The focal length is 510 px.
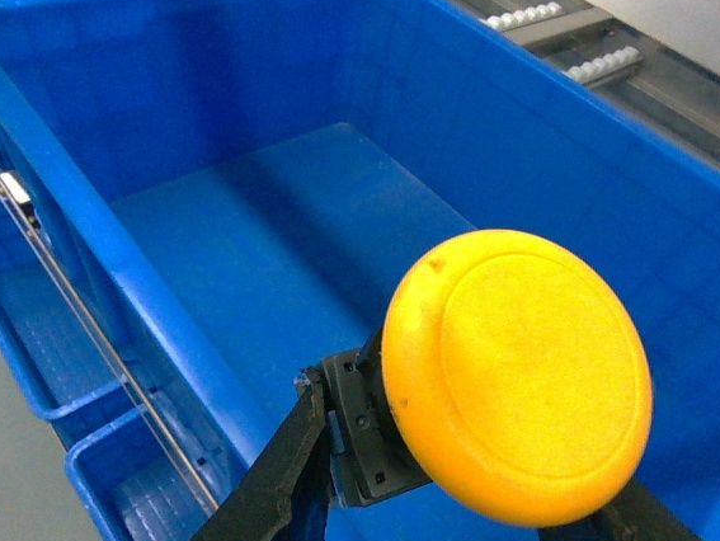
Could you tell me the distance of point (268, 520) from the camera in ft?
0.211

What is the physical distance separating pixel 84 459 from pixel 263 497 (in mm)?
715

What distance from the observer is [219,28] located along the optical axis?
1.250 feet

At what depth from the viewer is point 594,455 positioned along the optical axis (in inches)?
2.31

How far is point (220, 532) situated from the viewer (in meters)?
0.063

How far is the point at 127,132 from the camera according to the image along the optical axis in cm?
38.5

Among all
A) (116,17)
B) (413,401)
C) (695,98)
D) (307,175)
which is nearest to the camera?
(413,401)

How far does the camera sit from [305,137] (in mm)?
515

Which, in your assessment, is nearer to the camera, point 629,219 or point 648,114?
point 629,219

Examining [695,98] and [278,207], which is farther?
[695,98]

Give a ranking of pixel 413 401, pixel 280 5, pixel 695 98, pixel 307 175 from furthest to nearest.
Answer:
pixel 695 98, pixel 307 175, pixel 280 5, pixel 413 401

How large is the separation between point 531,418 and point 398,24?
1.447 feet

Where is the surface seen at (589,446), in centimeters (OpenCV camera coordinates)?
(2.8, 2.1, 5.9)

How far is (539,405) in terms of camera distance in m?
0.060

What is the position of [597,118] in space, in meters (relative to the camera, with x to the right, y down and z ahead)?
(0.162, -0.104, 0.340)

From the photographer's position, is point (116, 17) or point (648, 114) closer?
point (116, 17)

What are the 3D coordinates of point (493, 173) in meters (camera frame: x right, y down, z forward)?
(0.113, -0.082, 0.425)

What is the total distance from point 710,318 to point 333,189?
318 millimetres

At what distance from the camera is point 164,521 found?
30.46 inches

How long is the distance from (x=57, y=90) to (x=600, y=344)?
0.369 metres

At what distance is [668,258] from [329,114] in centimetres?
33.9

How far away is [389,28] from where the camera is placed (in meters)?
0.446

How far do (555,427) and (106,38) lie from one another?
0.369m
